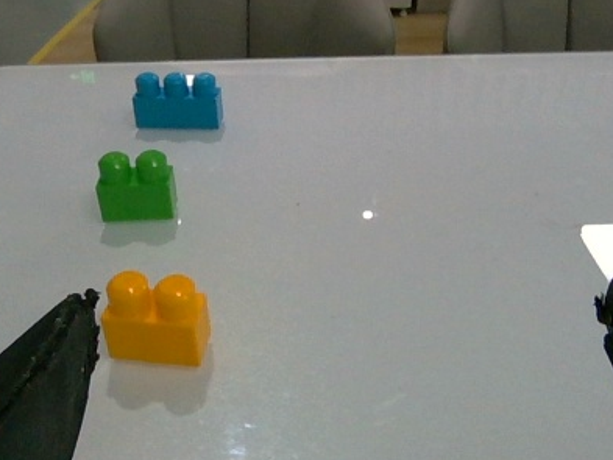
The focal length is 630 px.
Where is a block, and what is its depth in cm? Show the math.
Location: (159, 326)
Opposite edges: (103, 314), (209, 322)
Size in pixels = √((209 - 103)² + (322 - 314)²) = 106 px
Real size ≈ 6.8 cm
Distance from the camera = focal length × real size / size in pixels = 630 × 6.8 / 106 = 40.4 cm
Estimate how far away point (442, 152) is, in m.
0.656
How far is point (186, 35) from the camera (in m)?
1.037
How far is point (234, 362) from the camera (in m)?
0.419
